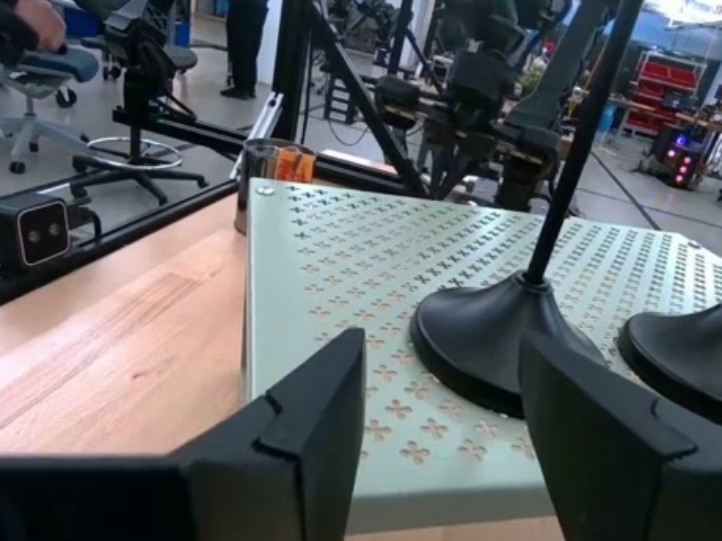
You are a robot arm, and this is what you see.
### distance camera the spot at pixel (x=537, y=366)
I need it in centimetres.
9.1 centimetres.

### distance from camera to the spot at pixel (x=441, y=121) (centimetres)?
52.0 centimetres.

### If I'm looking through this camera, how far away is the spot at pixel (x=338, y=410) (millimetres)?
78 millimetres.

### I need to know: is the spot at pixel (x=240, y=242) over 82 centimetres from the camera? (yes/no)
No.

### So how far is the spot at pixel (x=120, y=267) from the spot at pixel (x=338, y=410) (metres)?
0.436 metres.

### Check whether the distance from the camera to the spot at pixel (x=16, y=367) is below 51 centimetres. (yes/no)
Yes.

